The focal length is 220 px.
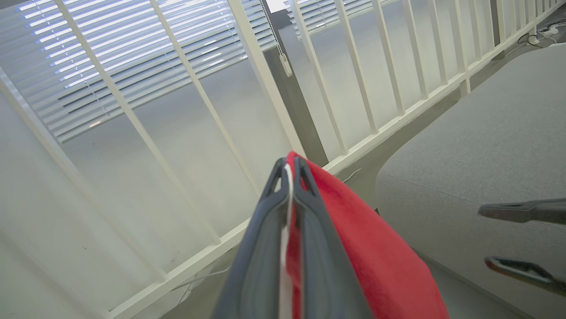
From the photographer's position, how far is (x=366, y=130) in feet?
4.01

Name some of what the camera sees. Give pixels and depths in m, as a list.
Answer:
- blinds (132, 66): 0.588 m

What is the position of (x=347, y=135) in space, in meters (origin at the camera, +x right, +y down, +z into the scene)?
(0.353, -0.084, 1.168)

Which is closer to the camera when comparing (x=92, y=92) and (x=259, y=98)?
(x=92, y=92)

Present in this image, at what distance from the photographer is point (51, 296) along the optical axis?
0.53 meters

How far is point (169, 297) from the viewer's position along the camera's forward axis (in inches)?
31.51

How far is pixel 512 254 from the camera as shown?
35.7 centimetres

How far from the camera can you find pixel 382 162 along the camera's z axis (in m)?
1.07

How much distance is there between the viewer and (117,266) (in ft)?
2.28

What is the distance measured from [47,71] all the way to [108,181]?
15.39 inches

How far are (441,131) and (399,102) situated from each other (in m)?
0.43

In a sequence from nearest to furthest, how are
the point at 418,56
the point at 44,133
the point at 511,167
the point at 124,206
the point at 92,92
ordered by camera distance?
the point at 511,167, the point at 44,133, the point at 92,92, the point at 124,206, the point at 418,56

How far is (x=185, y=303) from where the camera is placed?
79.1 centimetres

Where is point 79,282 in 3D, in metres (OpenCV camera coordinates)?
(-0.590, 0.387, 0.586)

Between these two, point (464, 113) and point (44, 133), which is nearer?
point (44, 133)

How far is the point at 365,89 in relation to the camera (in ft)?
2.92

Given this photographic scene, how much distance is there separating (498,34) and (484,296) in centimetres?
166.2

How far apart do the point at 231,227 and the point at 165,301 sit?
364 millimetres
